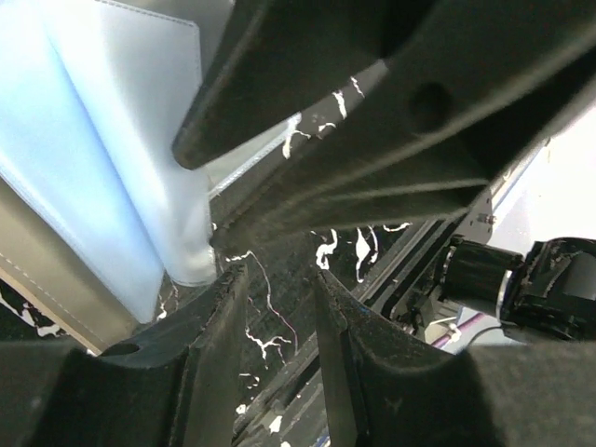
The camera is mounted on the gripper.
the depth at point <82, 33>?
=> 0.128 meters
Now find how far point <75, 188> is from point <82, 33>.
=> 0.051 meters
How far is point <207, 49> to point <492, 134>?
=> 0.109 meters
